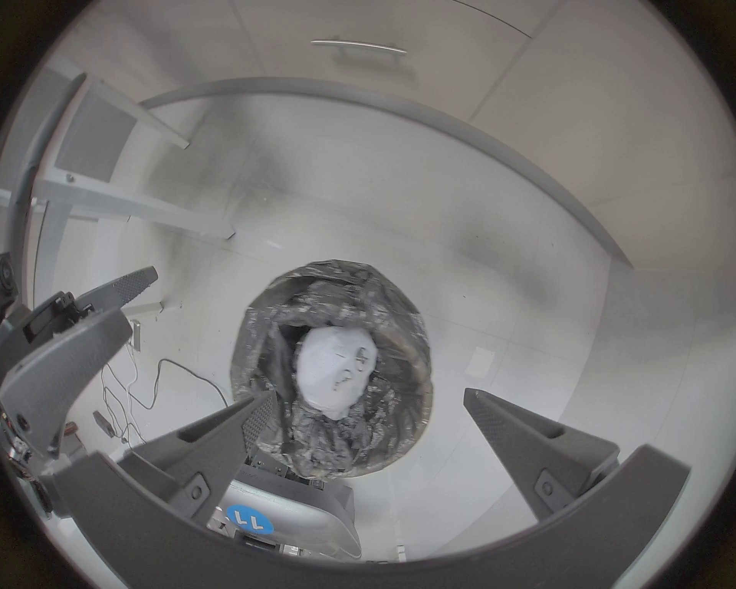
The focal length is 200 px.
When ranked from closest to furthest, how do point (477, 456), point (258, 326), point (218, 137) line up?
point (258, 326)
point (218, 137)
point (477, 456)

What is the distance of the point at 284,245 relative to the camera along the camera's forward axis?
42.0cm

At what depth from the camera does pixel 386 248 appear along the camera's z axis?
0.43 meters

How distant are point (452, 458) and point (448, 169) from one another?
0.81 meters

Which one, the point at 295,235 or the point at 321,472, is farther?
the point at 295,235

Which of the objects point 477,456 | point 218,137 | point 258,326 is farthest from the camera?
point 477,456

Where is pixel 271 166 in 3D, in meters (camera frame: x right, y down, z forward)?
(-0.232, -0.309, 0.404)

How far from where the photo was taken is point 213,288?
0.42 m

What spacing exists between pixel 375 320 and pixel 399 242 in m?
0.29

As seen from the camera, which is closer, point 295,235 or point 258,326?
point 258,326

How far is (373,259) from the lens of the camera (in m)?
0.43

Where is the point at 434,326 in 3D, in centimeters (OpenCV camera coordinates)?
(15.5, 7.3, 44.5)

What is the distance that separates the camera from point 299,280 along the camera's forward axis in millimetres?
189

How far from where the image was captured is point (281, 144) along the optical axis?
1.309ft

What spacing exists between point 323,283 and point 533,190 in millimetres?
643

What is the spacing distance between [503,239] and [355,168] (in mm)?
402

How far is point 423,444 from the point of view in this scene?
0.47m

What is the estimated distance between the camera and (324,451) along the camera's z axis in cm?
20.1

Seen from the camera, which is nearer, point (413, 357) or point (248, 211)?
point (413, 357)

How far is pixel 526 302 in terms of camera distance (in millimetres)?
450

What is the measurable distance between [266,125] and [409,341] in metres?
0.61

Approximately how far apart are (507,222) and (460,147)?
0.23 metres

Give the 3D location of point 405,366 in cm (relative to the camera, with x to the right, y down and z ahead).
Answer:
(4.2, 7.9, 21.1)
